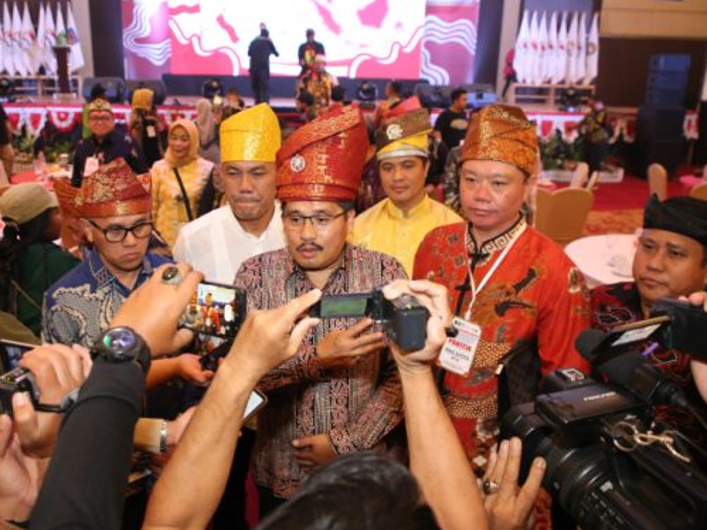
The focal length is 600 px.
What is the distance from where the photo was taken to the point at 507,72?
506 inches

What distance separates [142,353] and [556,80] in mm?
13513

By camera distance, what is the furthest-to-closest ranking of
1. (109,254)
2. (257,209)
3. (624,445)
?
(257,209) > (109,254) > (624,445)

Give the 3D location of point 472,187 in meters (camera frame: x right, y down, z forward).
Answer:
(0.43, -0.28, 2.18)

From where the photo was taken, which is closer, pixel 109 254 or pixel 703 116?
pixel 109 254

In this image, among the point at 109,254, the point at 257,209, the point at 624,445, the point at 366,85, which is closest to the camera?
the point at 624,445

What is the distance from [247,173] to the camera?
2550 mm

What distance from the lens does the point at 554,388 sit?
4.25 feet

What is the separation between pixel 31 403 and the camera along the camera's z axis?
987 mm

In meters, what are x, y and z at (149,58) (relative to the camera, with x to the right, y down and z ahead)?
(-4.62, -4.67, 13.28)

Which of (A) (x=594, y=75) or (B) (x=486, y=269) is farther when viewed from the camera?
(A) (x=594, y=75)

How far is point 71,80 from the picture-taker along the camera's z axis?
12.3m

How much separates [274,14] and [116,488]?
1386 centimetres

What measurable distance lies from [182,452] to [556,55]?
1374 centimetres

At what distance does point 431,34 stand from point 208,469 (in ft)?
46.4

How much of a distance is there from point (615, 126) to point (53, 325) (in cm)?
1173

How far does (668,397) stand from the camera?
1200 mm

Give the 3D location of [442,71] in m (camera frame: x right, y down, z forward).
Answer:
(2.05, -4.49, 14.05)

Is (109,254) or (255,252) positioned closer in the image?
(109,254)

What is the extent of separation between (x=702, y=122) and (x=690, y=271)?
1225 cm

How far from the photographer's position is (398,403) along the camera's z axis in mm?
1726

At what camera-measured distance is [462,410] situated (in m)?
2.07

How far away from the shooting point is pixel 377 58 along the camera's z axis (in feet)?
44.8
